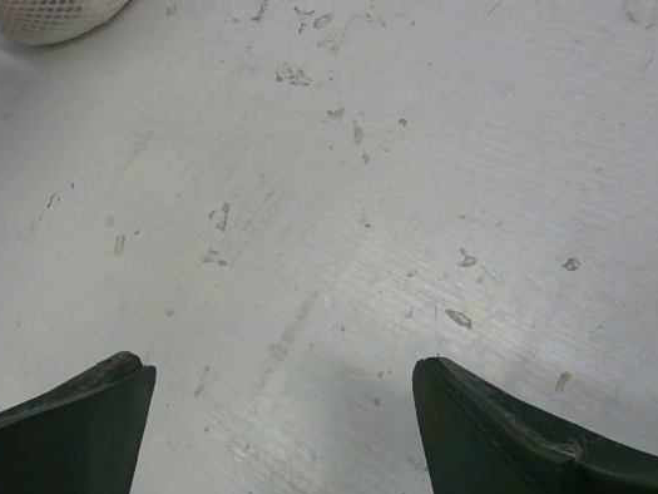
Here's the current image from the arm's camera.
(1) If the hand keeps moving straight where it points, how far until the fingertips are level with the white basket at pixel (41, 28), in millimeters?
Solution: 250 mm.
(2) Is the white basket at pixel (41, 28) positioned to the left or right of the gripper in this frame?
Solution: Pretty sure it's left.
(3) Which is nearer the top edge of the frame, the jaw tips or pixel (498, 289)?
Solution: Pixel (498, 289) is nearer the top of the frame than the jaw tips.
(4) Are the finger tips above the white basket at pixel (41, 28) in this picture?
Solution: No.
